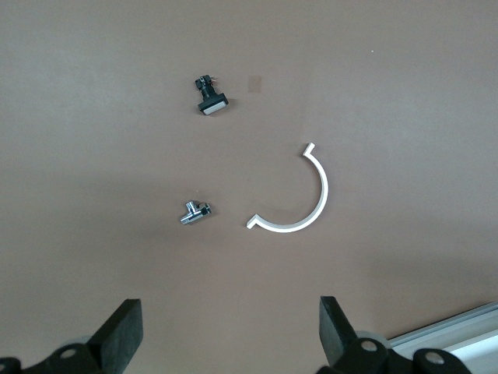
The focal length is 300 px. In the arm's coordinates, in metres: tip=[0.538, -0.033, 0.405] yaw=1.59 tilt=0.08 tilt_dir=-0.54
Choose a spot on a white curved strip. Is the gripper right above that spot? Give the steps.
White curved strip: pixel (257, 220)
Going straight down, the gripper lands at: (255, 189)
Gap right in the picture ≈ 0.003 m
Gap up in the picture ≈ -0.057 m
Picture right, in the arm's axes = (cos(yaw), sin(yaw)) = (cos(1.59), sin(1.59)) = (-0.019, 1.000)
Picture up, in the arm's axes = (-sin(yaw), cos(yaw)) = (-1.000, -0.019)
Move = gap right × picture right + gap up × picture up = 0.003 × (-0.019, 1.000) + (-0.057) × (-1.000, -0.019) = (0.057, 0.004) m
New position = tip + move = (0.538, -0.033) + (0.057, 0.004) = (0.595, -0.029) m
Distance to move = √(0.057² + 0.004²) = 0.057 m
Lined up (within 0.02 m)? 0.057 ≥ 0.02, so no
